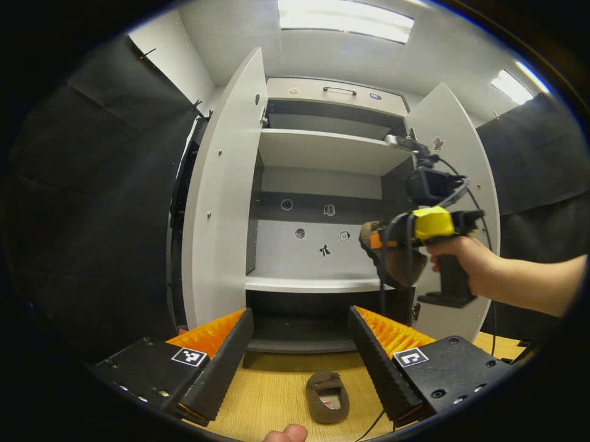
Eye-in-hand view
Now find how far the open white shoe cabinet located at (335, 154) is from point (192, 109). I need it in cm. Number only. 102.2
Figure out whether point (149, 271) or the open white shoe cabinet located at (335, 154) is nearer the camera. open white shoe cabinet located at (335, 154)
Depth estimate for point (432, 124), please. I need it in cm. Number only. 38.1
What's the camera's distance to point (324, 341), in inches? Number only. 17.0
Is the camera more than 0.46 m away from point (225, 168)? No
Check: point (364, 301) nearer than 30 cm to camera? No
